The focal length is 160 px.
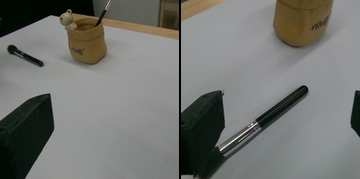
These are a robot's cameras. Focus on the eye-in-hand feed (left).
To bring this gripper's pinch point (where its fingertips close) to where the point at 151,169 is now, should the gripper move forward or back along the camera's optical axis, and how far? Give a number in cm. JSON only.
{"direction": "forward", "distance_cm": 6.7}

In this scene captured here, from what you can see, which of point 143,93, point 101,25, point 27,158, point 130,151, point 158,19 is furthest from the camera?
point 158,19

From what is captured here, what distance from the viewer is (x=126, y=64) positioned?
0.337 meters

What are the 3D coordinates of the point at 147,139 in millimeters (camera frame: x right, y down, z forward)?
(76, 66, 205)

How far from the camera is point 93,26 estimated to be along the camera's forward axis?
0.358 m

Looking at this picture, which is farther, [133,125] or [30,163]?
[133,125]

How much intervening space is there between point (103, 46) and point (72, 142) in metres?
0.213

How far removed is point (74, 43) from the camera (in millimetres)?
341

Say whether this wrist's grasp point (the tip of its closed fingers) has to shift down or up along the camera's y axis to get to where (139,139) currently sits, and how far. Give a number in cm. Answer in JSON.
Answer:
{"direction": "down", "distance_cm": 6.1}

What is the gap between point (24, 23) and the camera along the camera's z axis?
108.4cm

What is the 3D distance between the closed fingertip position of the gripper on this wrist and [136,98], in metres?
0.160

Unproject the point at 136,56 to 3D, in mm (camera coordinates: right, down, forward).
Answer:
(105, -75, 353)

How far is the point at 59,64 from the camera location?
0.385m

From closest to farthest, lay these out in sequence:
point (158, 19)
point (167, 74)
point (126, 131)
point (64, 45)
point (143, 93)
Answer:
point (126, 131), point (143, 93), point (167, 74), point (64, 45), point (158, 19)

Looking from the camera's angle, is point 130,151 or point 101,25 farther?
point 101,25

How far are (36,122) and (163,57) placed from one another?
324 millimetres

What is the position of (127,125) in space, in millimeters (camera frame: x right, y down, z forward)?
(54, 52, 227)

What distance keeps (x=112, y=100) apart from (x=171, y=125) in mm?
99

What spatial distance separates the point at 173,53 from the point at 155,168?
258mm

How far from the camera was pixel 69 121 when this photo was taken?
256 mm

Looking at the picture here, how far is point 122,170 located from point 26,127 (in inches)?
6.02

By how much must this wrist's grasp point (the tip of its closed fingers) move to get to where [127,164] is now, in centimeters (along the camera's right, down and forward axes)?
(2.0, 8.3, 7.8)

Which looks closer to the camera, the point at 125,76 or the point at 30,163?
the point at 30,163

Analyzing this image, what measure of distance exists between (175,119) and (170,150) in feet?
0.160

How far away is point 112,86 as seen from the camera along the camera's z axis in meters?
0.296

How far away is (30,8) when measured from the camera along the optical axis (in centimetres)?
107.9

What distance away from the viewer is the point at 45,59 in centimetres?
41.3
